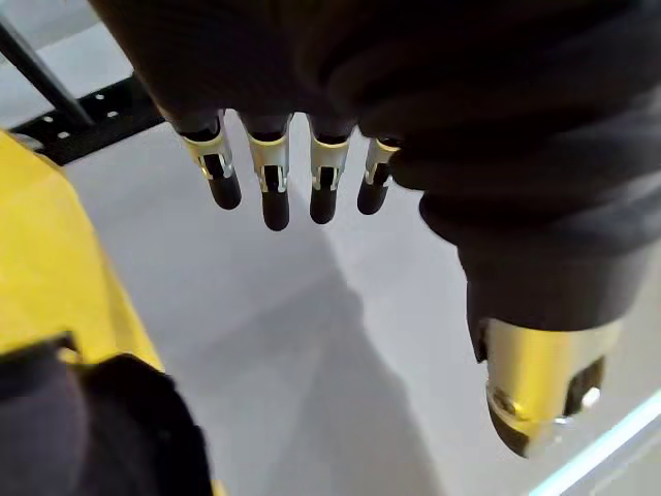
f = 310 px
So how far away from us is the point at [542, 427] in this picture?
Maybe 112 mm.
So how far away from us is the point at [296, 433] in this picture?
Maybe 585 mm.
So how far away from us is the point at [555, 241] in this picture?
Maybe 67 mm.
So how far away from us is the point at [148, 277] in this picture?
Maybe 579 mm.
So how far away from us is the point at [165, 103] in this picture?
Maybe 75 mm.
